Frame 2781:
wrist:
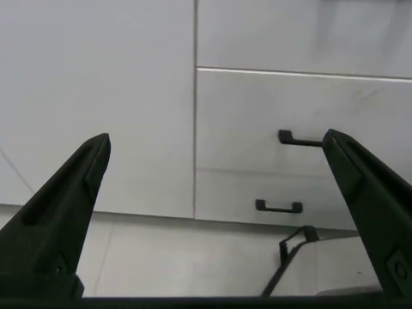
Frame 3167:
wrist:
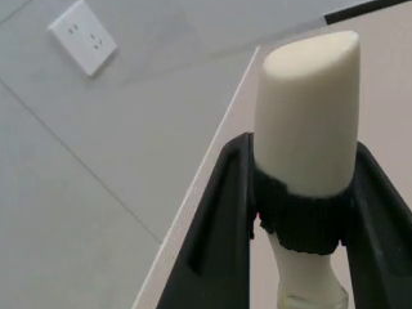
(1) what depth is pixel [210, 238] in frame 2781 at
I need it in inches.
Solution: I'd estimate 28.4 inches.
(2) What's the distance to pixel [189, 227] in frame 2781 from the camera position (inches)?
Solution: 29.1 inches, roughly.
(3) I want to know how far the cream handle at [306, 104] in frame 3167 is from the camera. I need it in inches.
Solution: Approximately 3.0 inches.
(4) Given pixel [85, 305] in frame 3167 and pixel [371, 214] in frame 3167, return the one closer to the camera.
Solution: That's pixel [371, 214] in frame 3167.
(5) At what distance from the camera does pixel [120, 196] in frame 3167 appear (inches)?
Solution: 28.5 inches, roughly.
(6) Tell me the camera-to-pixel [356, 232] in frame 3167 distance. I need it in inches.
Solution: 3.4 inches, roughly.
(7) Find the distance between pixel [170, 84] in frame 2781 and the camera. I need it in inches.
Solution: It's about 15.9 inches away.
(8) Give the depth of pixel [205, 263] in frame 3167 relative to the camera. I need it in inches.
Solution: Close to 3.0 inches.
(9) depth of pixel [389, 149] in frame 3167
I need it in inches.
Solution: I'd say 25.0 inches.
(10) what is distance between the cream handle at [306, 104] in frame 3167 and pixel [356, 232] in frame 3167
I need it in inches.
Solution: Looks like 1.2 inches.
